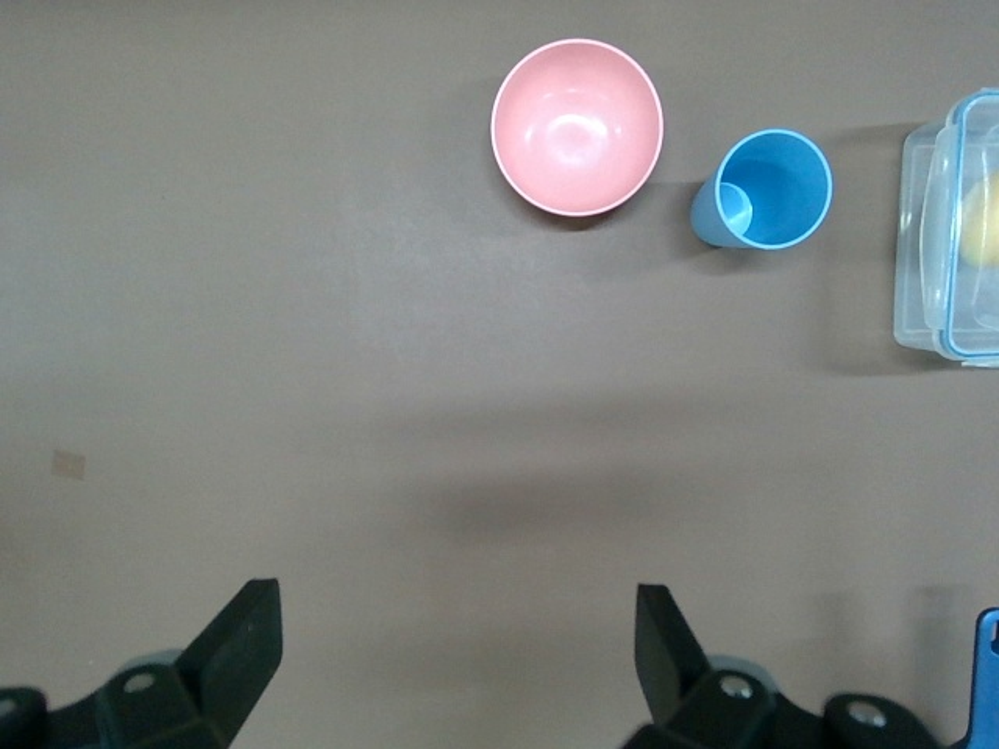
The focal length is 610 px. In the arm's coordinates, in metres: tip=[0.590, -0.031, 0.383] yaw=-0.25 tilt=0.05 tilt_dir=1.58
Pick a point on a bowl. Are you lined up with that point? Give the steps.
Bowl: pixel (578, 128)
Going straight down, the gripper lands at: (492, 413)
Offset right in the picture ≈ 0.075 m
Offset up in the picture ≈ 0.243 m
Picture right, in the arm's axes = (cos(yaw), sin(yaw)) = (cos(-0.25), sin(-0.25)) = (0.969, -0.247)
Picture up, in the arm's axes = (-sin(yaw), cos(yaw)) = (0.247, 0.969)
Move = offset right × picture right + offset up × picture up = 0.075 × (0.969, -0.247) + 0.243 × (0.247, 0.969) = (0.133, 0.217) m
Goal = tip + move = (0.590, -0.031) + (0.133, 0.217) = (0.723, 0.186) m
Distance to move = √(0.133² + 0.217²) = 0.255 m
Lined up (within 0.02 m)? 0.255 ≥ 0.02, so no
